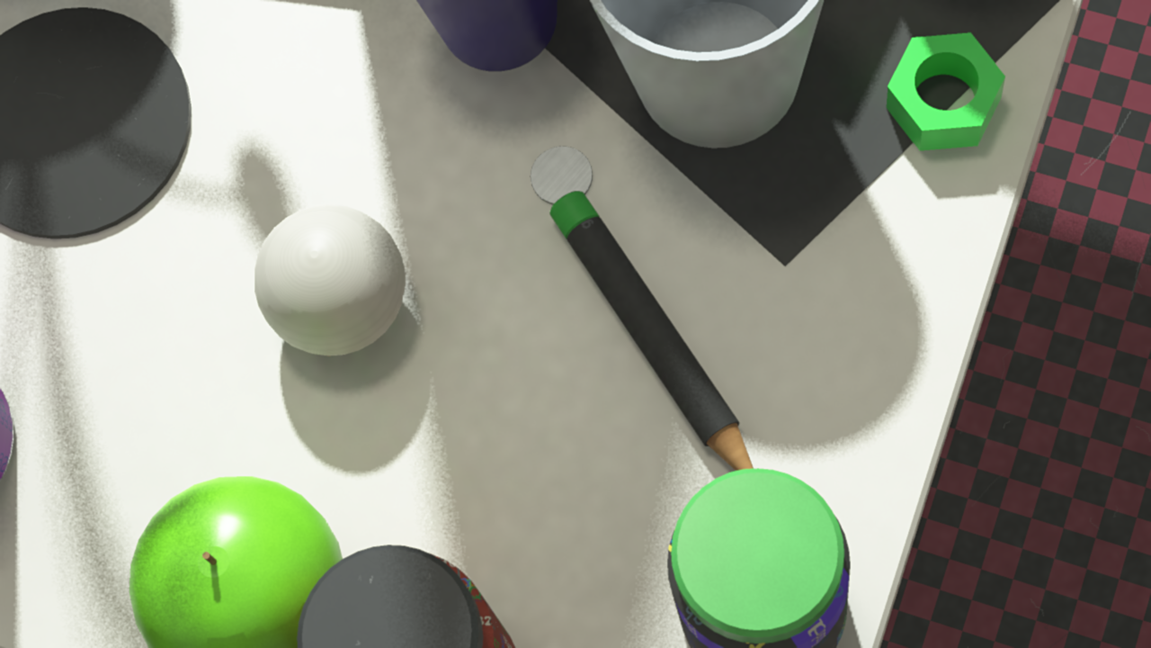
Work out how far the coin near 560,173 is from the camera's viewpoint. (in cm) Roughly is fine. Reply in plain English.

The distance between the lens and the coin near 560,173 is 89 centimeters.

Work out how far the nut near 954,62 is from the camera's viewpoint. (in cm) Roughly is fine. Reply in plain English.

The distance between the lens and the nut near 954,62 is 87 centimeters.

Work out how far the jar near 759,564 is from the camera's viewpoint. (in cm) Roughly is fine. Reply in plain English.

The distance between the lens and the jar near 759,564 is 74 centimeters.

